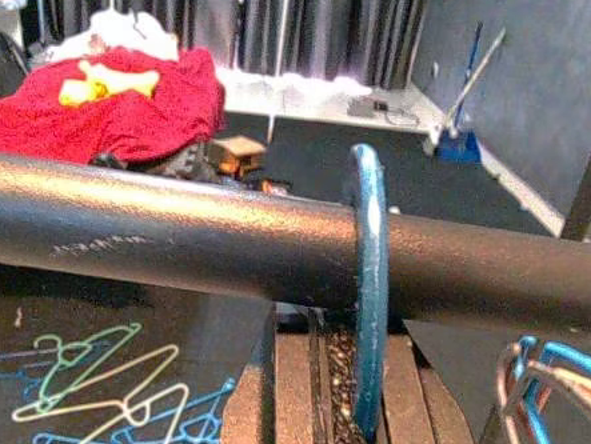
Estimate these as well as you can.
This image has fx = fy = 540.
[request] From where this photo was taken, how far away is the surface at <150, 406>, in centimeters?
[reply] 107.9
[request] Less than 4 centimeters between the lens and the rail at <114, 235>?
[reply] no
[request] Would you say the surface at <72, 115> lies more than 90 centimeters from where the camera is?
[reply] yes
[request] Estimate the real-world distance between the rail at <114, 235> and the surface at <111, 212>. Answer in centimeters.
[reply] 0.4
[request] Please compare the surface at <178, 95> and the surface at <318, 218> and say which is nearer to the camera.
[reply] surface at <318, 218>
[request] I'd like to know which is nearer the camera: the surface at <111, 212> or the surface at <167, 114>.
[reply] surface at <111, 212>
